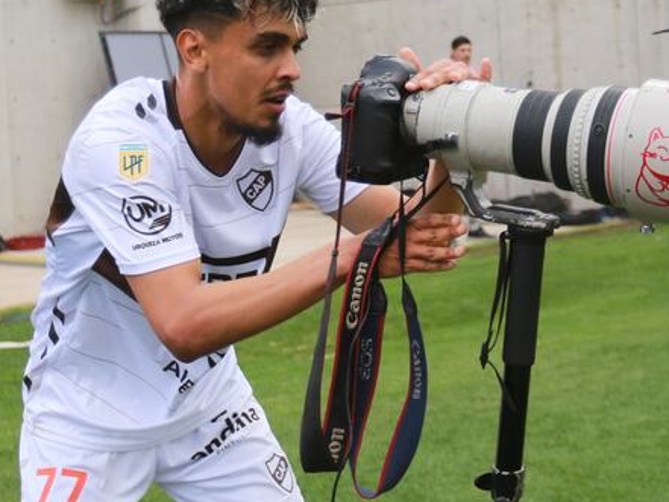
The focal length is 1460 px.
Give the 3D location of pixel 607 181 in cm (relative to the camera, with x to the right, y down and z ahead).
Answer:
(48, -12, 259)

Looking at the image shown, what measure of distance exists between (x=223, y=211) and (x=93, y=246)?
30cm

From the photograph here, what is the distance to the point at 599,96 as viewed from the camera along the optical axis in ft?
8.57

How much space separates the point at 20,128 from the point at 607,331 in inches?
360

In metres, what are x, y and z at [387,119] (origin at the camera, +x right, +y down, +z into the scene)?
(0.10, -0.25, 2.74)

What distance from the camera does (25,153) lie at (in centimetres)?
1701

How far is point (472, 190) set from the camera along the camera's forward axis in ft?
9.06

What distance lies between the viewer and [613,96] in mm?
2596

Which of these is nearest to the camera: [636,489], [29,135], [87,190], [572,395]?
[87,190]

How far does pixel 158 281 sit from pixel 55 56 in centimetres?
1490

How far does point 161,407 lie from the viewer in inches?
132

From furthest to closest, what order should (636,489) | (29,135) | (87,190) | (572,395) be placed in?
(29,135)
(572,395)
(636,489)
(87,190)

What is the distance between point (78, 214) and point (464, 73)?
3.14ft

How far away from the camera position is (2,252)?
16.0 metres

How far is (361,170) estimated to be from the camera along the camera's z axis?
2.77m

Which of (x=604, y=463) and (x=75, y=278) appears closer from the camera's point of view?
(x=75, y=278)

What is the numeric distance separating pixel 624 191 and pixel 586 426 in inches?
188

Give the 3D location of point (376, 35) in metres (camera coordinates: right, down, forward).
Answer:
(0.56, -2.84, 19.29)

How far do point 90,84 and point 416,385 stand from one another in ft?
50.1

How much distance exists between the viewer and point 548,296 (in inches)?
460

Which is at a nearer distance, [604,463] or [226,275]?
[226,275]

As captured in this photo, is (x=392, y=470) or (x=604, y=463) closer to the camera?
(x=392, y=470)

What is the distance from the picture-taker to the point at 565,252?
14.2m
